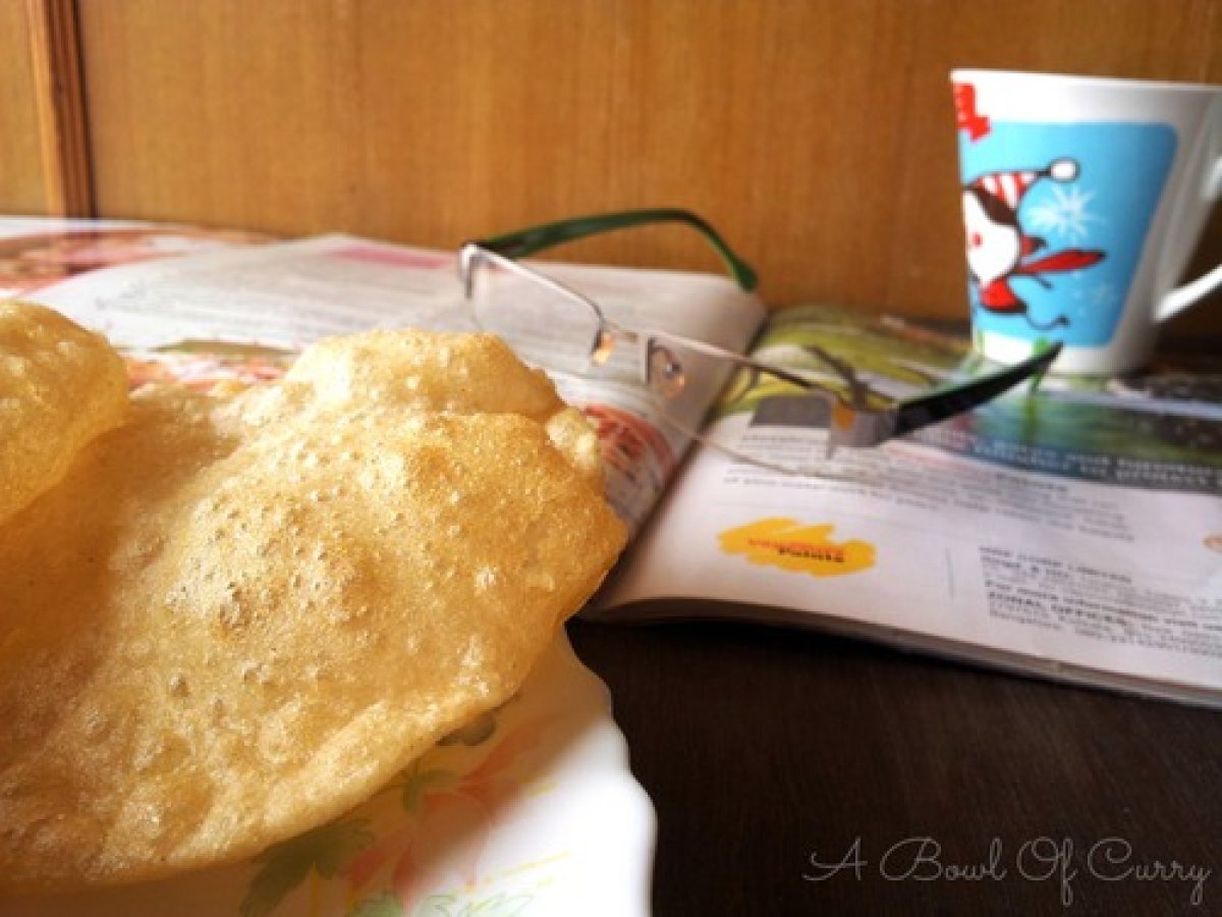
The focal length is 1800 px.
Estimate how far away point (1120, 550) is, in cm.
38.7
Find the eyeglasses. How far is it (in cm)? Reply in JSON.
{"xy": [703, 366], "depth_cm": 46.5}
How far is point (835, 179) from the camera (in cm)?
56.8
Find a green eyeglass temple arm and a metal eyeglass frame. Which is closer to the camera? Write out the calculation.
Green eyeglass temple arm: pixel (611, 224), depth ≈ 53.7 cm
Metal eyeglass frame: pixel (664, 366), depth ≈ 44.7 cm
Compare the depths: 44.7 < 53.7
Closer to the camera: metal eyeglass frame
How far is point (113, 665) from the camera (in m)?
0.278
